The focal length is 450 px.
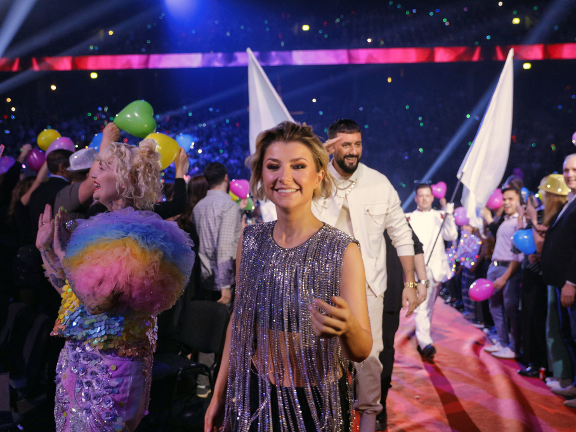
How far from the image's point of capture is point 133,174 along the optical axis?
198cm

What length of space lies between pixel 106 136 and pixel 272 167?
1567 mm

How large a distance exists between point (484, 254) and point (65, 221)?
5918 mm

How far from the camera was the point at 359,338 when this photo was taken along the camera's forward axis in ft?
4.01

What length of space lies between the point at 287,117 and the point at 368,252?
5.81 feet

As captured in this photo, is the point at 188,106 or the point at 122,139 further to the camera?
the point at 188,106

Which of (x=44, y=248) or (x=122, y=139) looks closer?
(x=44, y=248)

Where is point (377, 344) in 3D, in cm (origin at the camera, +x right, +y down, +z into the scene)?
(57, 82, 286)

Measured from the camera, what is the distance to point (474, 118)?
1434 cm

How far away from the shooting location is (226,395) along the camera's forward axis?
4.82 ft

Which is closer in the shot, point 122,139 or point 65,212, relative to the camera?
point 65,212

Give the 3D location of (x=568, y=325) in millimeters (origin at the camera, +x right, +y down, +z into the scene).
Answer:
(2452, 953, 3917)

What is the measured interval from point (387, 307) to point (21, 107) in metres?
14.7

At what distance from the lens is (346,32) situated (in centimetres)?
1451

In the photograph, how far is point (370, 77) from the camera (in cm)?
1516

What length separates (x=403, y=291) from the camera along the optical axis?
3.10 m

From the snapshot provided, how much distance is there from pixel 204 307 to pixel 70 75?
13.8 metres

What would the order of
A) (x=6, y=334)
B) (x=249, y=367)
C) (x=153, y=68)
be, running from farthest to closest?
(x=153, y=68), (x=6, y=334), (x=249, y=367)

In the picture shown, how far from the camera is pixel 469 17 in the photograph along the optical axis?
1394 cm

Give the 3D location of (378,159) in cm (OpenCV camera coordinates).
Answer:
(293, -183, 1459)

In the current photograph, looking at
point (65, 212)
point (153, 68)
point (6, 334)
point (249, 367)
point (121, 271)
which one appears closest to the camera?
point (249, 367)

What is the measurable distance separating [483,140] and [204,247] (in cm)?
284

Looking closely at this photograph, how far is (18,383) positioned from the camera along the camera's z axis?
3865 mm
